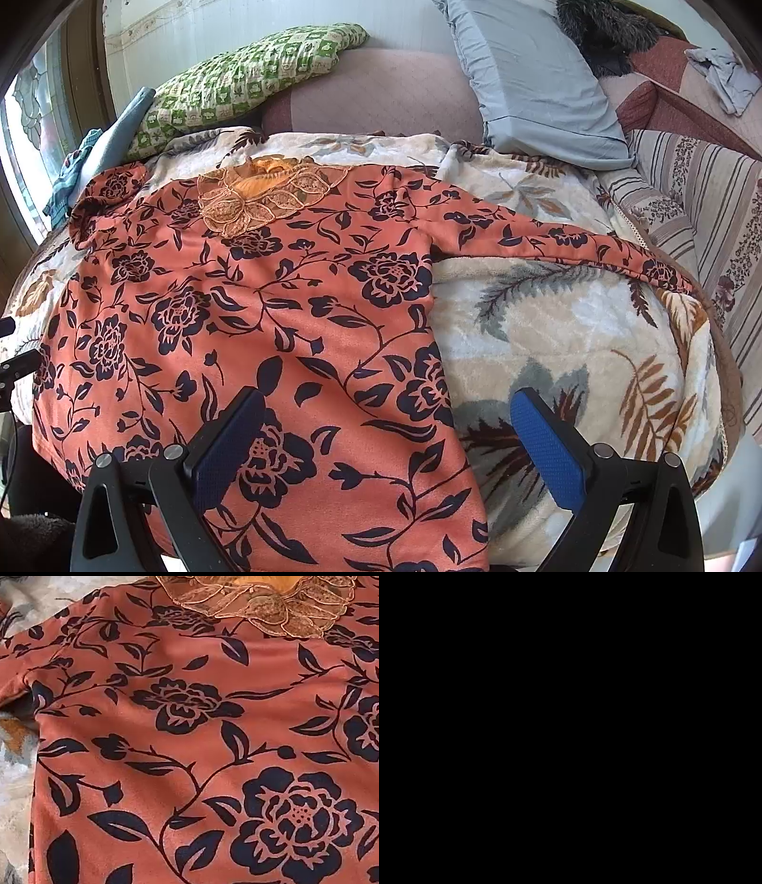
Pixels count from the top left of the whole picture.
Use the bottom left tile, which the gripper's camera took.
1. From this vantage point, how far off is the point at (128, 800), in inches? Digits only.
8.5
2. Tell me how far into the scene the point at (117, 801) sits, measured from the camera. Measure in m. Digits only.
0.216
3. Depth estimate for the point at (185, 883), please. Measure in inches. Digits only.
7.5
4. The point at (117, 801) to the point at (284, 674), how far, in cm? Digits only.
17.9
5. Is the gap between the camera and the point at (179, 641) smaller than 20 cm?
no
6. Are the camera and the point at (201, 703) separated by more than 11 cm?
yes
